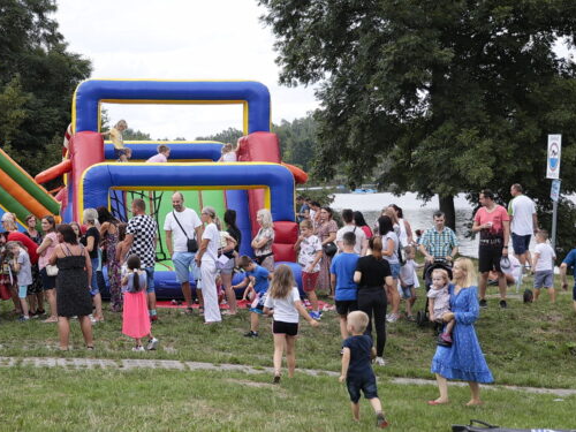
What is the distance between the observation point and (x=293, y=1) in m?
23.4

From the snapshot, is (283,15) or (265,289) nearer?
(265,289)

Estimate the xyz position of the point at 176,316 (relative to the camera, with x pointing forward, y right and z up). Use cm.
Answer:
(1160, -160, -144)

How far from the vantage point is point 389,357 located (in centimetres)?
1046

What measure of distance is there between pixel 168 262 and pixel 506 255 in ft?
19.3

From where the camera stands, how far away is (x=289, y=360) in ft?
27.4

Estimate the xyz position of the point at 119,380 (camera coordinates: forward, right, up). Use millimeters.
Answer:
(7596, -1595, -1559)

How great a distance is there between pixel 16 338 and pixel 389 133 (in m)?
16.1

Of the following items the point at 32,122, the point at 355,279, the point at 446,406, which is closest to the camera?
the point at 446,406

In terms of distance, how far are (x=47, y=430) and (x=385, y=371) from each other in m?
4.47

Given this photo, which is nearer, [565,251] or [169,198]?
[169,198]

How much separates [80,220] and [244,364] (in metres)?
4.74

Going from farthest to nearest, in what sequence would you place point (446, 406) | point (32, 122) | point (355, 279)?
point (32, 122)
point (355, 279)
point (446, 406)

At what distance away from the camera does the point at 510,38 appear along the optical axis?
21.9m

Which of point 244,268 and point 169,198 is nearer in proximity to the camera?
point 244,268

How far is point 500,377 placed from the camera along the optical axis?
381 inches

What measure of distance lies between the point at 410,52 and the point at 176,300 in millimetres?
10706

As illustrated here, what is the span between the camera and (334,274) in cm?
998

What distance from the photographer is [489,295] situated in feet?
44.5

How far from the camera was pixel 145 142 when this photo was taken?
20319 millimetres

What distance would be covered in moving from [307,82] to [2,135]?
1508cm

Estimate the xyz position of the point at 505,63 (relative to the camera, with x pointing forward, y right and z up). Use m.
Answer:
(23.29, 6.11, 4.29)

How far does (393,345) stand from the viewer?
1089 centimetres
